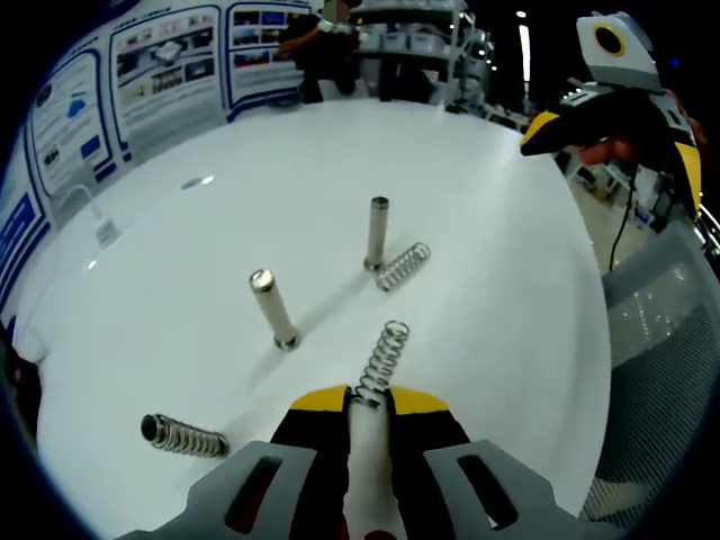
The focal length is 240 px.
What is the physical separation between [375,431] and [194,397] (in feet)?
0.359

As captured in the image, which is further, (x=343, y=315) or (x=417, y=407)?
(x=343, y=315)

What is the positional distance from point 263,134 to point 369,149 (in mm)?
319

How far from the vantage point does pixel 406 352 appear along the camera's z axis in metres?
0.137

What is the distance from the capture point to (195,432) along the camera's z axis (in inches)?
2.68

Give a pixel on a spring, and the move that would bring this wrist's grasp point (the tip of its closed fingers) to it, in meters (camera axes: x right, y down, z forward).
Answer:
(380, 359), offset (0.006, -0.010, 0.017)

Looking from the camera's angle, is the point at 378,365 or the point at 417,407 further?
the point at 378,365

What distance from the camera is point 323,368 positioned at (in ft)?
0.421

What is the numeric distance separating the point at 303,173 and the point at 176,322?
250 millimetres

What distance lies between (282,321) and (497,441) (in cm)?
13.9

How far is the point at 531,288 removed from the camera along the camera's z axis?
0.580 ft

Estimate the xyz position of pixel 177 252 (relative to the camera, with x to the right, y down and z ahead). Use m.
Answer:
(-0.190, -0.023, 0.189)

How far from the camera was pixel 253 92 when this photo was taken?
4.996 ft

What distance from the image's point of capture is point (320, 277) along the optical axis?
176 mm

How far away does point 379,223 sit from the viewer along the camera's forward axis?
15.2cm

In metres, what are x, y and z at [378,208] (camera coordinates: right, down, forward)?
(0.009, -0.042, 0.144)

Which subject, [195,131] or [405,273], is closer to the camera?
[405,273]

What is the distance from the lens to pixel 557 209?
30.5 cm
